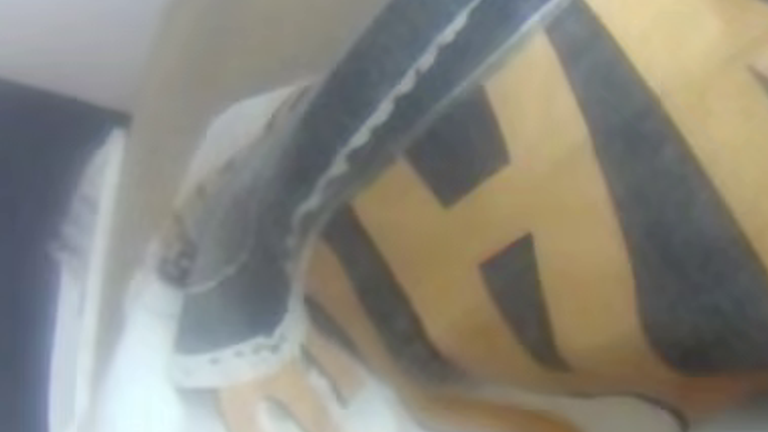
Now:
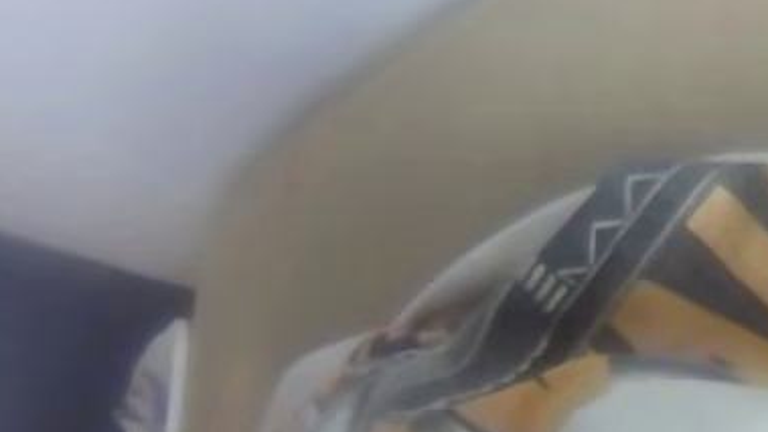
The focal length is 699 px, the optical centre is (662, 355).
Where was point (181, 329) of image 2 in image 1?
[116, 151]
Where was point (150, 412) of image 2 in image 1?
[86, 241]
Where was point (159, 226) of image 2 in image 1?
[109, 44]
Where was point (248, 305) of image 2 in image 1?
[181, 96]
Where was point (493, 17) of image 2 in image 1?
out of view
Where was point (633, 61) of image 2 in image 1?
out of view
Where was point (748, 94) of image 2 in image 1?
out of view
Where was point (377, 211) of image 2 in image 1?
out of view
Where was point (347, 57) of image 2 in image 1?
out of view
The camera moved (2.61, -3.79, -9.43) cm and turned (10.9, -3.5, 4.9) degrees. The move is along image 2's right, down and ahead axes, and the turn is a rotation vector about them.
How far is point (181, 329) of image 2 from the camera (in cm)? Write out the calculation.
In image 1: (116, 151)
Lens distortion: too large to triangulate
Depth ≈ 68.3 cm
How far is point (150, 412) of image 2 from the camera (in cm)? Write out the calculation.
In image 1: (86, 241)
Lens distortion: too large to triangulate
Depth ≈ 86.3 cm
